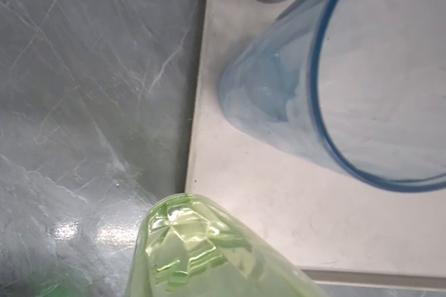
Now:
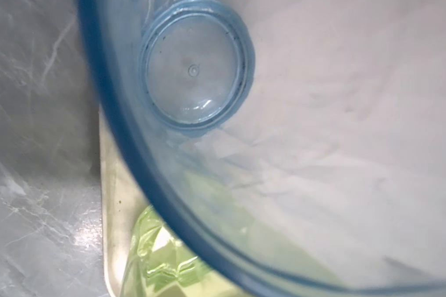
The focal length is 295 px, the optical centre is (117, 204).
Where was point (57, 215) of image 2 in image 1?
[146, 188]
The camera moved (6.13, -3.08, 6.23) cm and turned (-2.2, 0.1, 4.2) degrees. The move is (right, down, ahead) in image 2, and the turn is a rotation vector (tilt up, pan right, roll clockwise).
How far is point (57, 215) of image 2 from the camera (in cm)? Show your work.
Same point in image 1: (146, 188)
Lens distortion: small
Corrected for the turn = (146, 188) rotated by (2.2, -0.1, -4.2) degrees = (144, 175)
Parallax in x = 144 − 57 = 87 px
Pixels from centre = 144 − 117 = 27 px
Depth = (focal length × move right − pixels from centre × move ahead) ÷ parallax = (295 × 6.13 − 27 × 6.23) ÷ 87 = (1808.35 − 168.21) ÷ 87 = 1640.14 ÷ 87 = 18.9 cm
